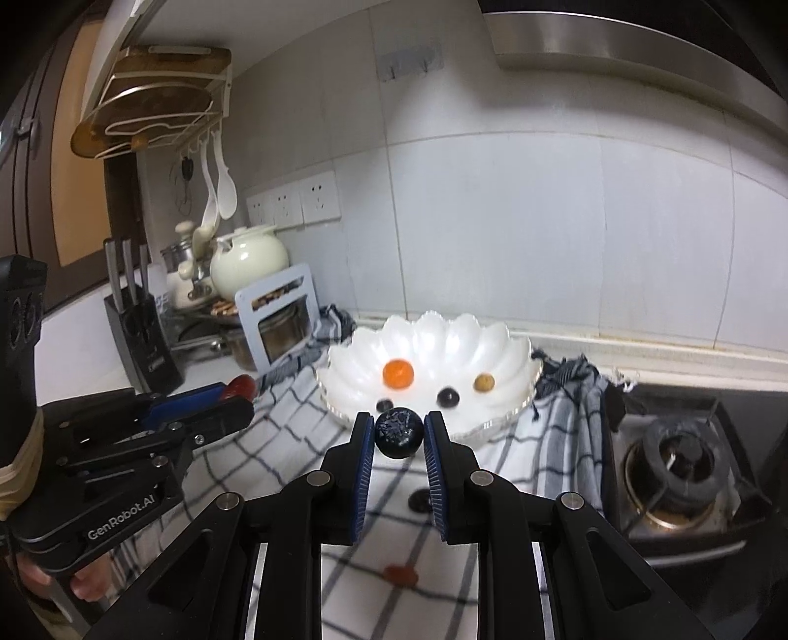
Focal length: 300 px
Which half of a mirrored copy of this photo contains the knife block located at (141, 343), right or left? right
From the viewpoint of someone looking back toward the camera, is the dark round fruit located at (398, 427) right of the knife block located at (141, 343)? no
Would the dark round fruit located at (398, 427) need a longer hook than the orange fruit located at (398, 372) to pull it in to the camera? no
